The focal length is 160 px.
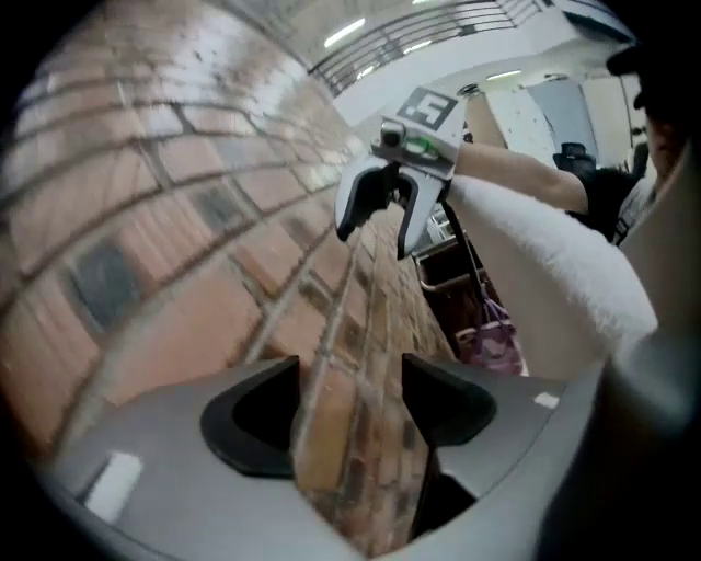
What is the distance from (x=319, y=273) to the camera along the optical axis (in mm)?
188

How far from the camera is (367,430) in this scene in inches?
5.49

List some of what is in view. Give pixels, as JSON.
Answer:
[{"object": "cloth", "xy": [548, 263]}]

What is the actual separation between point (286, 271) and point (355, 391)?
5.56 inches

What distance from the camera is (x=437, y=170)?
145 mm

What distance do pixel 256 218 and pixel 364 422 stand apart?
232mm

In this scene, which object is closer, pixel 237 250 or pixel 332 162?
pixel 237 250

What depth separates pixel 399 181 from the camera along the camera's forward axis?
0.569ft

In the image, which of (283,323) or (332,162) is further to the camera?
(332,162)

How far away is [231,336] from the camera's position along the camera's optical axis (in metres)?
0.09

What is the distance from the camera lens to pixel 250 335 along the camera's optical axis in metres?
0.10

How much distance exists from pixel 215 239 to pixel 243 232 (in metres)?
0.03

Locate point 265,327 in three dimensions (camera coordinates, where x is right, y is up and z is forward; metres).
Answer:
(-0.062, -0.034, 0.110)

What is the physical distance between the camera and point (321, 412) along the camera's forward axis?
0.370 feet

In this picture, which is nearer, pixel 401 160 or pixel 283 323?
pixel 283 323

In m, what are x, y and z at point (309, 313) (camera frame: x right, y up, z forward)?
(-0.039, -0.032, 0.152)

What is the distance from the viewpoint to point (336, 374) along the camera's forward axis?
5.74 inches

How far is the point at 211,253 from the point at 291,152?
257mm
